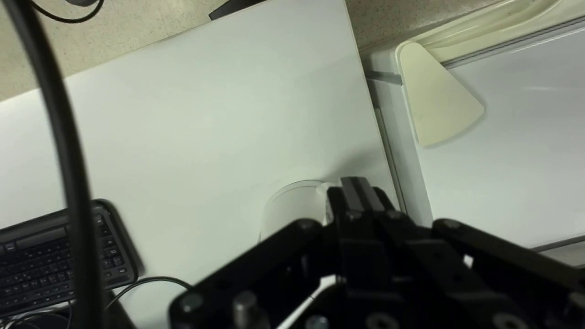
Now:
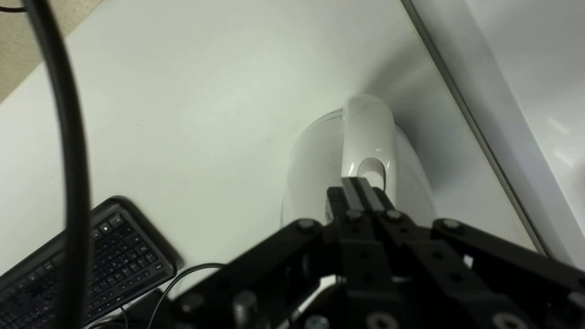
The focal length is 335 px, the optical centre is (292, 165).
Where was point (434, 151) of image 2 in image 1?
hidden
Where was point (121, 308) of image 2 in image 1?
[69, 302]
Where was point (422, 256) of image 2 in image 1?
on the gripper
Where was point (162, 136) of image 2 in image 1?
[163, 161]
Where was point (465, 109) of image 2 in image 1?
[402, 202]
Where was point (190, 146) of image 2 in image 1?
[185, 175]
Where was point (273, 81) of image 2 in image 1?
[269, 144]
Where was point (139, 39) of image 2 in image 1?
[171, 82]
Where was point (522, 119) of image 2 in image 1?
hidden
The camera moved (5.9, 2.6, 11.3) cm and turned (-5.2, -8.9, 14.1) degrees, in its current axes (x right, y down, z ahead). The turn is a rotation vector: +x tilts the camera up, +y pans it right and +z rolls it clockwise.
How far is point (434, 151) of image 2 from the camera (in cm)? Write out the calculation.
Same point in image 1: hidden, so can't triangulate
Estimated depth ≈ 45.0 cm
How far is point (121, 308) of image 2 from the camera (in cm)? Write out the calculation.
Same point in image 1: (69, 302)
Lens distortion: small
Corrected for the turn = (69, 302) rotated by (5.2, 8.9, -14.1) degrees = (174, 297)
Disparity in x = 174 − 121 = 53 px
Pixels from centre = 174 − 292 = -118 px
Depth = (focal length × move right − pixels from centre × move ahead) / disparity = (335 × 5.9 − (-118) × 11.3) / 53 = (1976.5 − (-1333.4)) / 53 = 3309.9 / 53 = 62.5 cm
